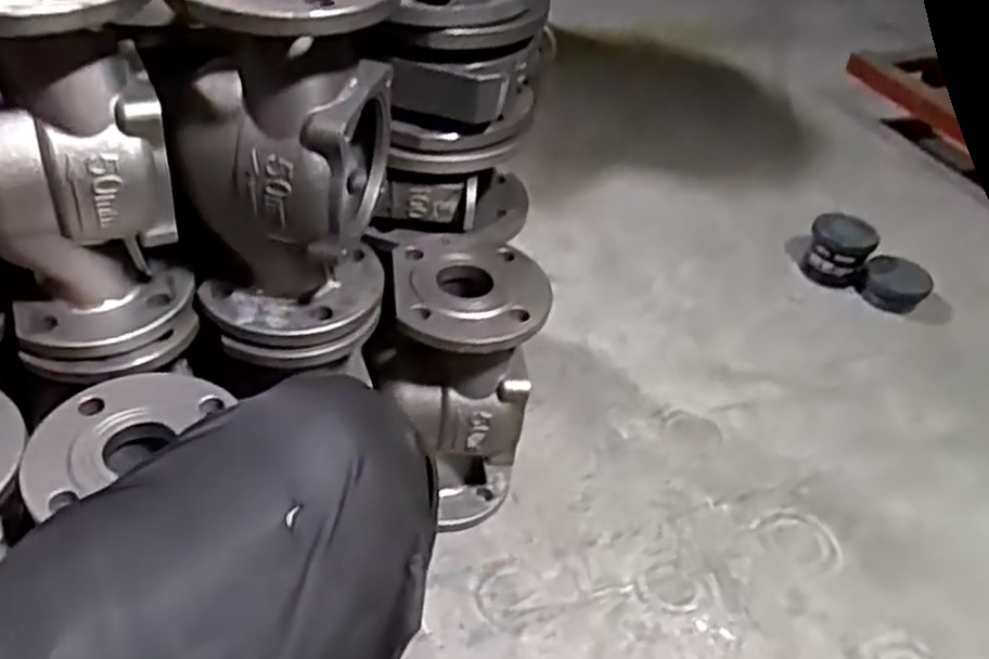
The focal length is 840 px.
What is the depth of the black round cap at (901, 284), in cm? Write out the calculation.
Edges: (861, 284), (933, 284)
Physical span: about 10.5 cm
Span in pixels = 933 - 861 = 72 px
Depth = focal length * physical span / span in pixels = 840 * 10.5 / 72 = 122.5 cm
